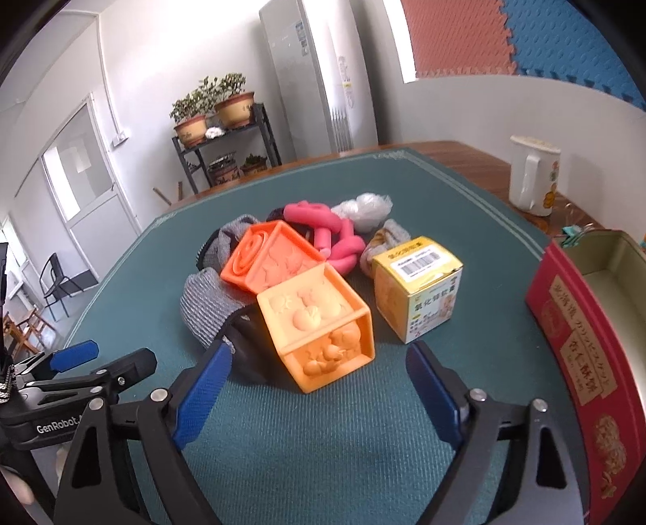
- Checking: how far is the spot at pixel (118, 355) from my camera right now (millimetres)? A rough figure will do.
- Depth: 215 mm.
- Find the green mat and give the pixel.
- (323, 444)
- Give a pixel on the light orange embossed block, and its distance along the optical axis in millimetres.
- (319, 323), 134 mm
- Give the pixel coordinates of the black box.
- I can't find the black box in this picture.
